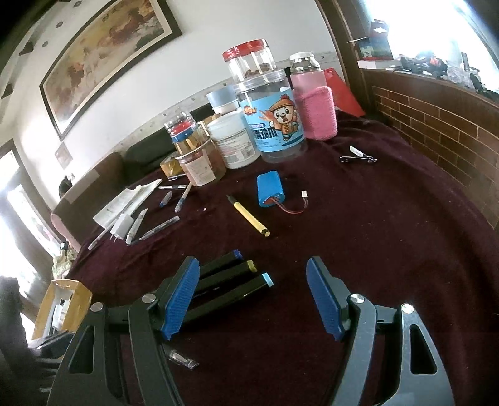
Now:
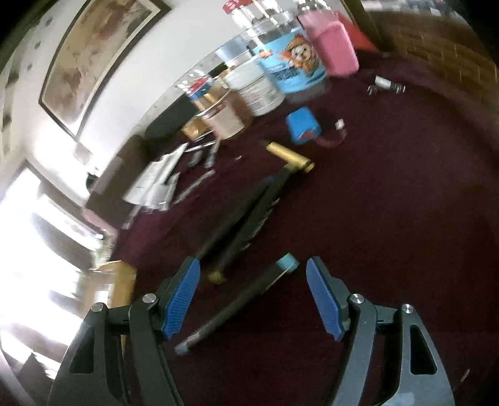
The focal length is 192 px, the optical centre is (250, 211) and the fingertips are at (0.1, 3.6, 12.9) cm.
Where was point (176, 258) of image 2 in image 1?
[132, 292]
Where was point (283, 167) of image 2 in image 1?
[243, 229]
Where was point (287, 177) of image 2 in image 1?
[246, 239]
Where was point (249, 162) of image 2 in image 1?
[214, 216]
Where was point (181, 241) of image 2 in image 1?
[139, 278]
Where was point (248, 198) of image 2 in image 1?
[208, 252]
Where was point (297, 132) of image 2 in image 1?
[262, 196]
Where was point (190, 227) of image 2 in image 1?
[149, 267]
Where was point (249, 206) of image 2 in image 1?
[207, 262]
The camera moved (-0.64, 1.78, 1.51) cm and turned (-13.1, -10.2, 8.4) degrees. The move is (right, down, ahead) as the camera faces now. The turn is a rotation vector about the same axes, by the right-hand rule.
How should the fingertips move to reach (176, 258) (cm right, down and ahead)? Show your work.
Same point in image 1: (132, 292)
Lens distortion: too large to triangulate
Depth: about 26.2 cm
Right of the camera: about -11.0 cm
Down from the camera: about 6.9 cm
From the fingertips = (right, down, depth) - fingertips = (-11.0, 6.9, 26.2) - (0.1, 3.6, 12.9) = (-11.1, 3.3, 13.3) cm
Between the fingers? no
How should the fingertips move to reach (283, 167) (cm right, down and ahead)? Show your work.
Same point in image 1: (243, 229)
Lens distortion: too large to triangulate
Depth: about 21.9 cm
Right of the camera = (x - centre x) * depth / focal length = (283 - 250) * 21.9 / 192 = 3.8 cm
Down from the camera = (y - centre y) * depth / focal length = (167 - 211) * 21.9 / 192 = -5.0 cm
From the fingertips = (right, down, depth) - fingertips = (3.8, -5.0, 21.9) - (0.1, 3.6, 12.9) = (3.7, -8.6, 9.0) cm
Between the fingers? no
